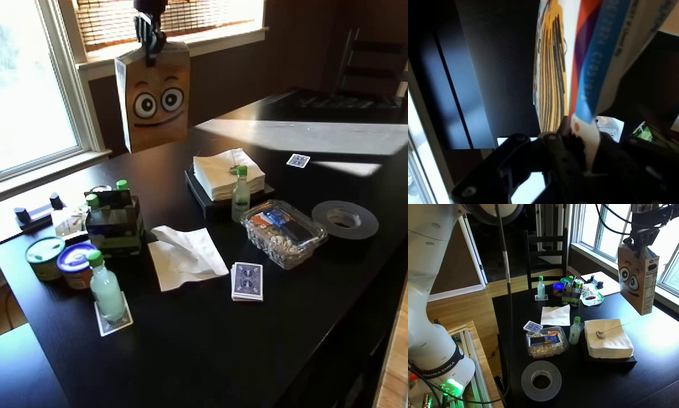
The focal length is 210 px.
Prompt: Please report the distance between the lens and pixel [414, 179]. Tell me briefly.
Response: Relative to the camera, pixel [414, 179] sits at a depth of 114.0 centimetres.

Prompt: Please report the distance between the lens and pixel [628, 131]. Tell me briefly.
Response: Relative to the camera, pixel [628, 131] sits at a depth of 54.4 centimetres.

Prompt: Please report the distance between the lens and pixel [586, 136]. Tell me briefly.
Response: Relative to the camera, pixel [586, 136] sits at a depth of 11.5 centimetres.

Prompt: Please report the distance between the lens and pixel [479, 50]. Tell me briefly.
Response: Relative to the camera, pixel [479, 50] sits at a depth of 55.2 centimetres.

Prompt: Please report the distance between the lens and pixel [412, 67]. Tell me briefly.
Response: Relative to the camera, pixel [412, 67] sits at a depth of 96.1 centimetres.

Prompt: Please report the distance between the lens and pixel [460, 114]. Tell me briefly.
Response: Relative to the camera, pixel [460, 114] sits at a depth of 98.8 centimetres.

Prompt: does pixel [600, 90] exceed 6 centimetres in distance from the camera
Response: yes

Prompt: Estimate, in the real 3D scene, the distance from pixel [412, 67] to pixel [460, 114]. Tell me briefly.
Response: Pixel [412, 67] and pixel [460, 114] sit about 31.4 centimetres from each other.

